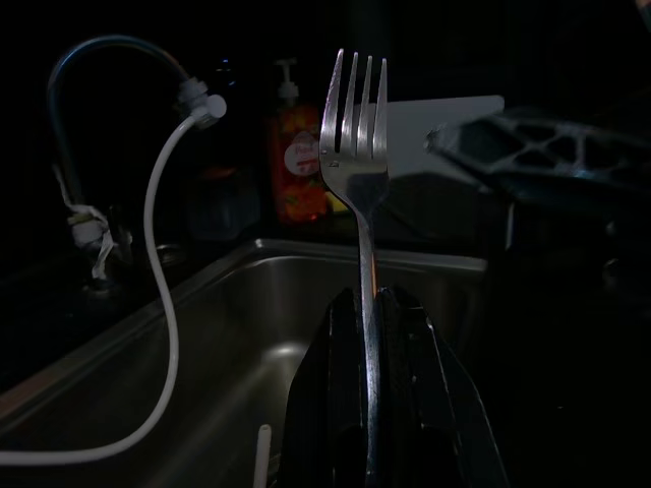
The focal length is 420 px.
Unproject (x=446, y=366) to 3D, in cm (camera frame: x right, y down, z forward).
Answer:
(2.1, 2.2, 7.4)

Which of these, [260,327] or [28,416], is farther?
[260,327]

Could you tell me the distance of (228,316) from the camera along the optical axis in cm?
61.6

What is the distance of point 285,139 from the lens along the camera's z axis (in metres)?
0.664

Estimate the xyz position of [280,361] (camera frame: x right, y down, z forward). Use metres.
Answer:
(-0.083, 0.195, 0.685)

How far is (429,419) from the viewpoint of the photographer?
0.065m

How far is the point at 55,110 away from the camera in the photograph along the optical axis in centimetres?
41.1

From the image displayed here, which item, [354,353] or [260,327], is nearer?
[354,353]

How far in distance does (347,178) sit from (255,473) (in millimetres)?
481

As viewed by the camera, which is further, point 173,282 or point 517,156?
point 173,282

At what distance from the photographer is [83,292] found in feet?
1.627

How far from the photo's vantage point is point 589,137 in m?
0.112

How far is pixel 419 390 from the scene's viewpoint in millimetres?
69

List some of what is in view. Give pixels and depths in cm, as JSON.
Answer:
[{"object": "fork", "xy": [357, 173], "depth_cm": 12.8}]

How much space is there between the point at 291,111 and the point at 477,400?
25.28 inches

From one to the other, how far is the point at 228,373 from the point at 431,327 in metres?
0.589

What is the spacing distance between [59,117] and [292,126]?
1.086 ft

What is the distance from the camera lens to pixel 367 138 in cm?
13.0
